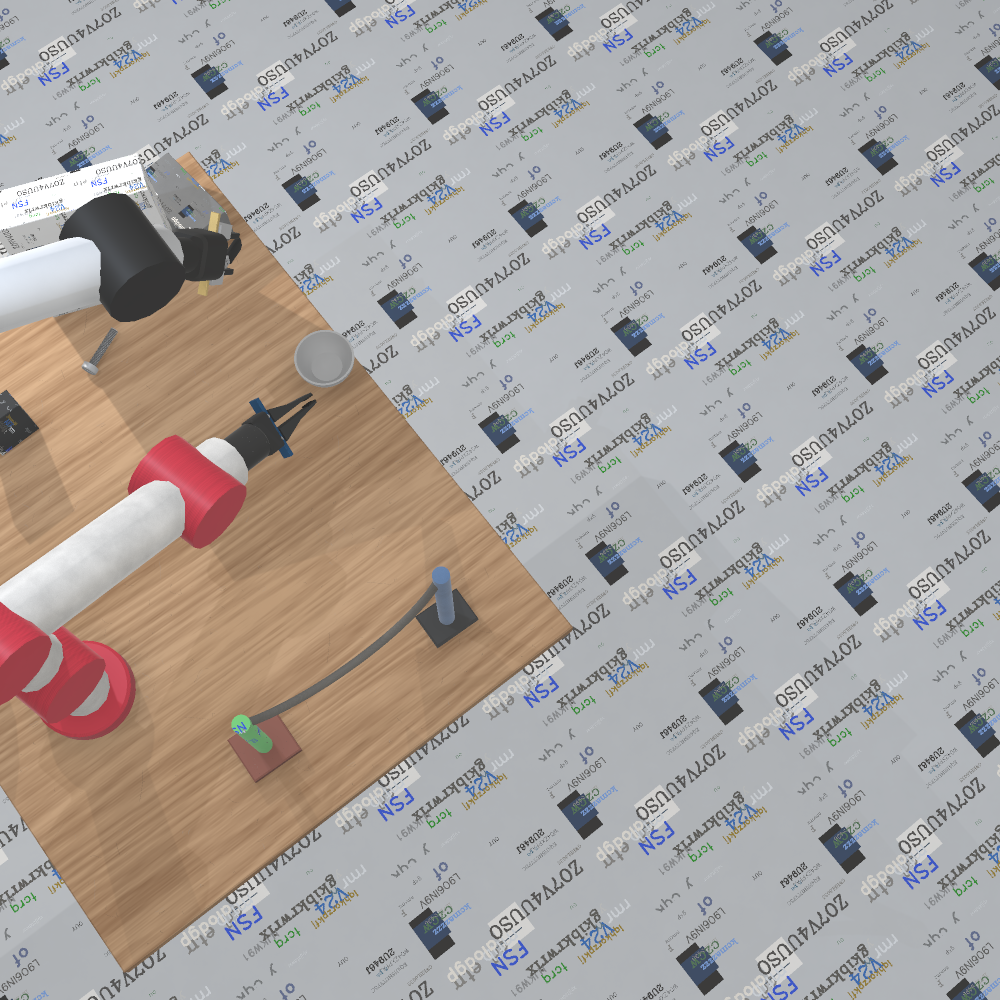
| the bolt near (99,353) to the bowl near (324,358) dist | 0.3 m |
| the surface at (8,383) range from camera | 2.0 m |
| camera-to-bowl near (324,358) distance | 2.0 m |
